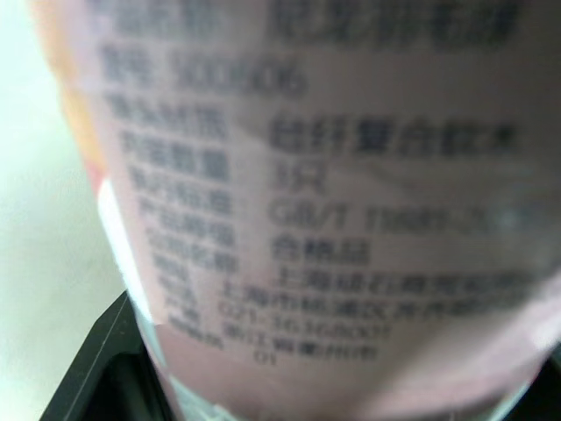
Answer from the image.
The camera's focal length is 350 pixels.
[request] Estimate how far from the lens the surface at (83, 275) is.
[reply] Roughly 109 millimetres.
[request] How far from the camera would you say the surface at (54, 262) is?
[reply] Roughly 109 millimetres.
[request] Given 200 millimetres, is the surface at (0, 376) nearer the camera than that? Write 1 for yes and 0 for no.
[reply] 1
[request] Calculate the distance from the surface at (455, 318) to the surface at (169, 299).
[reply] My estimate is 46 millimetres.
